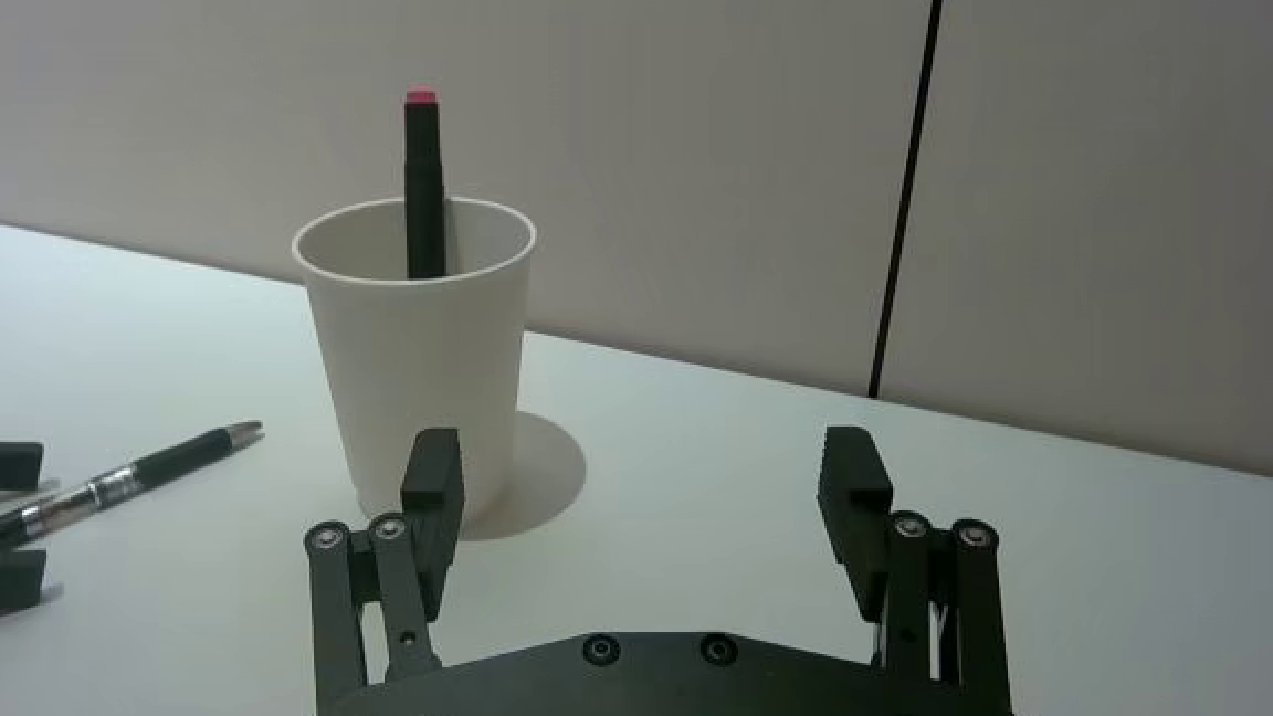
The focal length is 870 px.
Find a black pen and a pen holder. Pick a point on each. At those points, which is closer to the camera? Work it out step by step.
Black pen: pixel (25, 524), depth ≈ 32.7 cm
Pen holder: pixel (418, 350), depth ≈ 29.0 cm
Comparison: 29.0 < 32.7
Closer to the camera: pen holder
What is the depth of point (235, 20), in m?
0.495
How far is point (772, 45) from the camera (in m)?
0.392
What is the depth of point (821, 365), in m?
0.442
